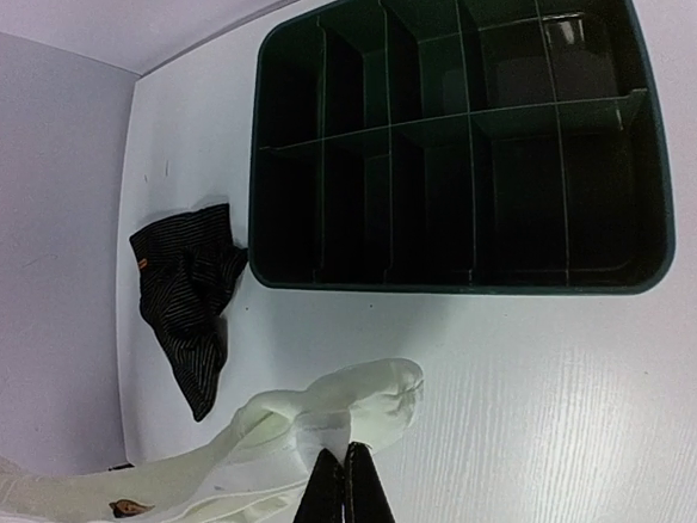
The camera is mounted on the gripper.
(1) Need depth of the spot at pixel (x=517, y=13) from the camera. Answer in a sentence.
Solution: The z-distance from the camera to the spot at pixel (x=517, y=13) is 27.9cm.
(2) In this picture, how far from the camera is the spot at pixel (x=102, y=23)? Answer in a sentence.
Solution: The distance from the camera to the spot at pixel (x=102, y=23) is 46.0cm.
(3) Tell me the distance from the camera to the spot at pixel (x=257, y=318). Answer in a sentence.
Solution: From where the picture was taken, the spot at pixel (x=257, y=318) is about 44.7cm away.
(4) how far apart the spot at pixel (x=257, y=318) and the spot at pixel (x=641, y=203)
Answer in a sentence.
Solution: The distance from the spot at pixel (x=257, y=318) to the spot at pixel (x=641, y=203) is 38.6cm.
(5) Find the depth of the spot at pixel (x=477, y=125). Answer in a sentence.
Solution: In camera coordinates, the spot at pixel (x=477, y=125) has a depth of 27.1cm.
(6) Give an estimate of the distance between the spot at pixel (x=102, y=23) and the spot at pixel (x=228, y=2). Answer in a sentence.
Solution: The spot at pixel (x=102, y=23) and the spot at pixel (x=228, y=2) sit about 20.8cm from each other.
